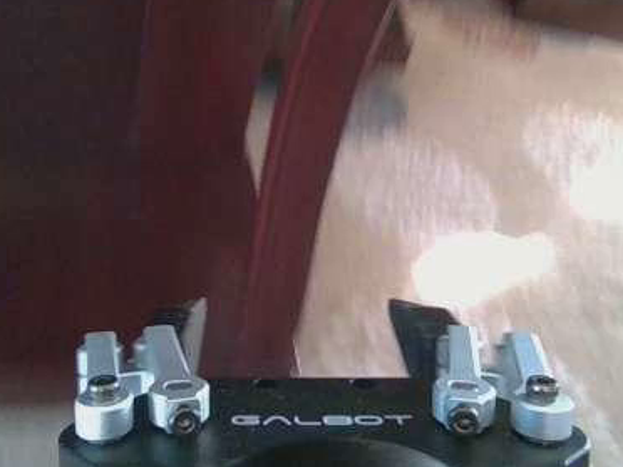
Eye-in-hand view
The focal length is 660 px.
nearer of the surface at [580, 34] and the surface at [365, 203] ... surface at [365, 203]
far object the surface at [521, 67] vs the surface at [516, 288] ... surface at [521, 67]
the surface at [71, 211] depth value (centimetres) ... 84.4
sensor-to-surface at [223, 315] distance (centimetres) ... 86.0
